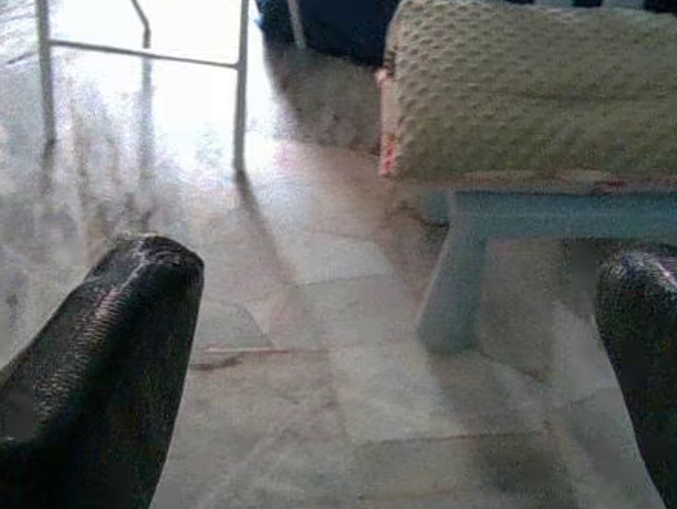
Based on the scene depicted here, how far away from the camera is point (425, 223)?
1.058m

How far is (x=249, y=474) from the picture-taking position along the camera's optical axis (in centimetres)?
81.7

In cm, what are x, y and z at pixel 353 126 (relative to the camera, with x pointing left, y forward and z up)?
(-3.1, 122.3, 25.1)

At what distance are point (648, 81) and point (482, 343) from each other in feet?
1.415

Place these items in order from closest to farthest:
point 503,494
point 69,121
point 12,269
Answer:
point 503,494 < point 12,269 < point 69,121

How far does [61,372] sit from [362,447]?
0.807m

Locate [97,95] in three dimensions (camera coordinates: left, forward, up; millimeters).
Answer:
(505, 1315, 333)

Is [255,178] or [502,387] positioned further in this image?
[255,178]

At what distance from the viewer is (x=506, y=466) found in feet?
2.657

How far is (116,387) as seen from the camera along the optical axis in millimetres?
69

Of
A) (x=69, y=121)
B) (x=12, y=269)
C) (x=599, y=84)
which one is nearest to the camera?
(x=599, y=84)

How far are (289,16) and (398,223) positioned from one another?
1.863 feet

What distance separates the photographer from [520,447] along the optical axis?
0.824m

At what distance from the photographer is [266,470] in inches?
32.23

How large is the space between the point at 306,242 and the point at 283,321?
15.5cm

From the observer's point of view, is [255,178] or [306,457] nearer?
[306,457]

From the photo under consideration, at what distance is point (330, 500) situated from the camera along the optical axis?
79.2cm

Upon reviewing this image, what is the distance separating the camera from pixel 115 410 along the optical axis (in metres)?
0.069

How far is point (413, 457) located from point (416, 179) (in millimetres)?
389

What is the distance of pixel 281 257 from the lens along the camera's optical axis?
102.9 centimetres

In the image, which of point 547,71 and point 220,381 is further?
point 220,381

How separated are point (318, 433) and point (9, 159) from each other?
2.689 ft

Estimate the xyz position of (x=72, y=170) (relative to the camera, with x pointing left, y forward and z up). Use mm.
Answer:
(497, 1180, 157)
